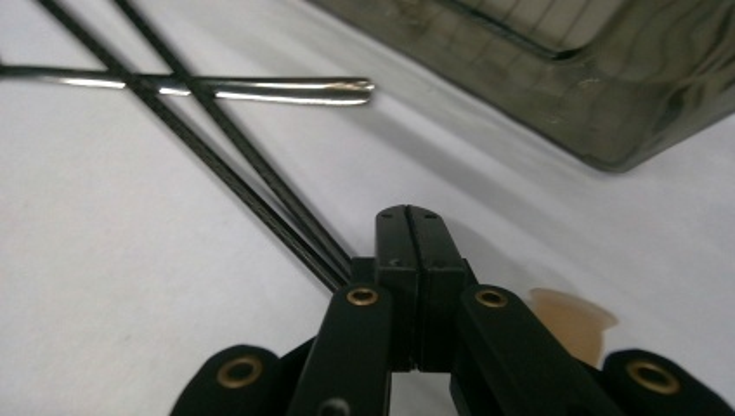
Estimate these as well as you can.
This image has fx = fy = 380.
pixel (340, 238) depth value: 113 mm
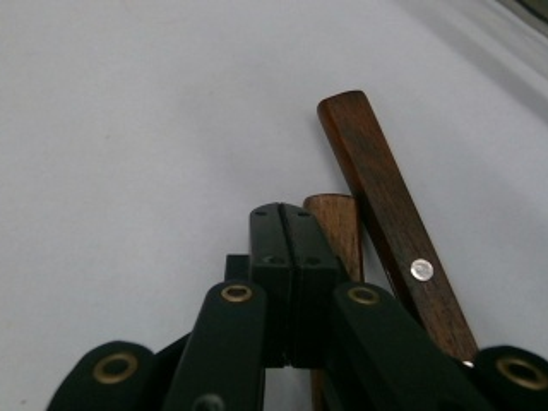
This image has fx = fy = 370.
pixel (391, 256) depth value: 89 mm
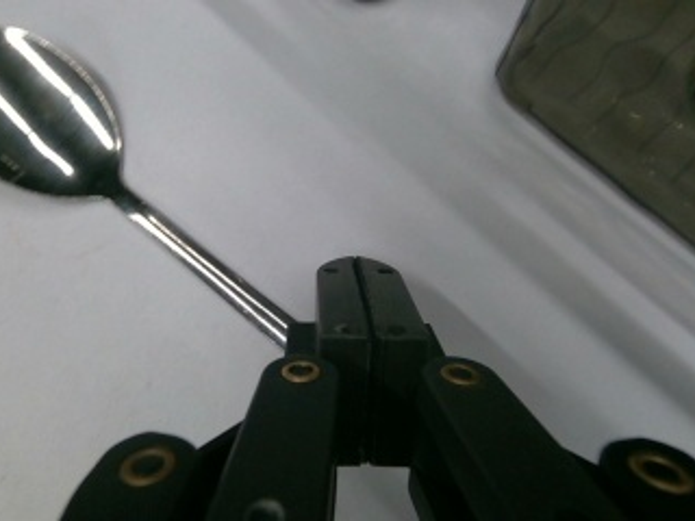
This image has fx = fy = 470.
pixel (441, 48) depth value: 130 mm
